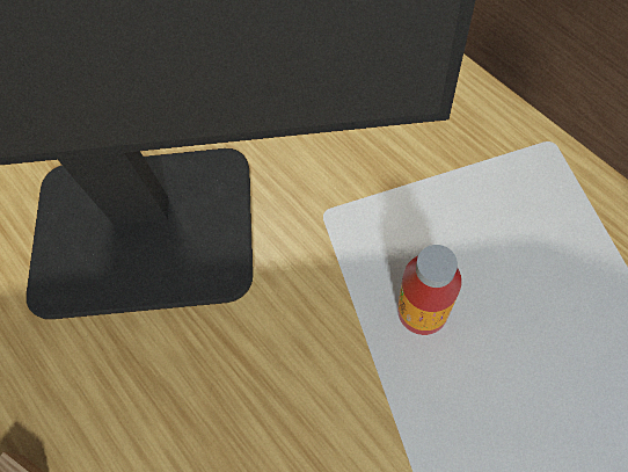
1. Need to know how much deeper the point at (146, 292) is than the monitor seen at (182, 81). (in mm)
171
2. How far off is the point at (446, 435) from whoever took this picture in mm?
512
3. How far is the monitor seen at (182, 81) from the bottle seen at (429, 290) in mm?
236
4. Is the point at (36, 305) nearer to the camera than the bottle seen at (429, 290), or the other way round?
bottle seen at (429, 290)
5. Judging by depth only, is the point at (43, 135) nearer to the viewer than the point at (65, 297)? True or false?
True.
